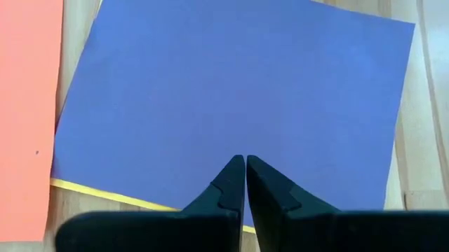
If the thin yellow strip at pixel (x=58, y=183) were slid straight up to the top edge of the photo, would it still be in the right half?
no

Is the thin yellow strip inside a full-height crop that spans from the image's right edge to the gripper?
no

